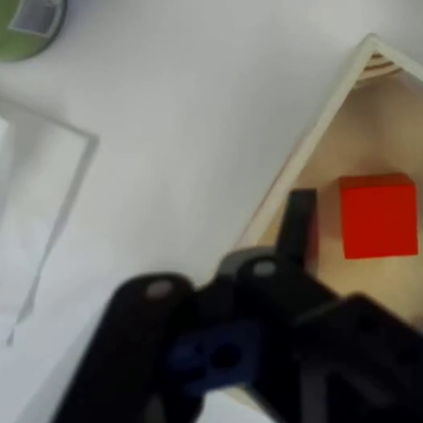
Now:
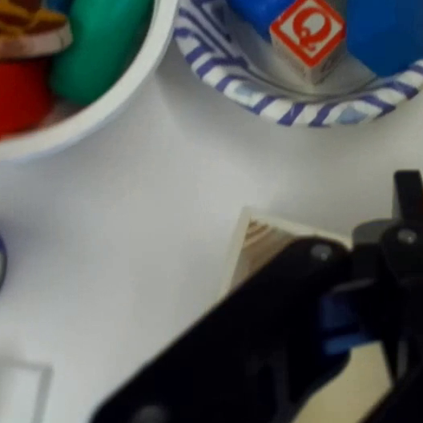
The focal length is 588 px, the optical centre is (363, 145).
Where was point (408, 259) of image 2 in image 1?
on the gripper
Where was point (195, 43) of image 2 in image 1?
out of view
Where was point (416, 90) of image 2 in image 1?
out of view
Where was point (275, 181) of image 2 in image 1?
[383, 11]
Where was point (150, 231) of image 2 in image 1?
[232, 25]
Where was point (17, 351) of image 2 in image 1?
[62, 111]
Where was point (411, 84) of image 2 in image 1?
out of view
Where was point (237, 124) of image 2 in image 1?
out of view
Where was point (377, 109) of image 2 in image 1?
out of view
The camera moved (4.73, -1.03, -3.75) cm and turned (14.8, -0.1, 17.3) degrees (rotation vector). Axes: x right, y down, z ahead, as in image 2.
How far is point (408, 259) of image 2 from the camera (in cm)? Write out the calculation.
In image 1: it moves with the camera, so can't triangulate
Depth ≈ 11.8 cm
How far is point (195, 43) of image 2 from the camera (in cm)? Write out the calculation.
In image 1: out of view, so can't triangulate
Depth ≈ 27.6 cm
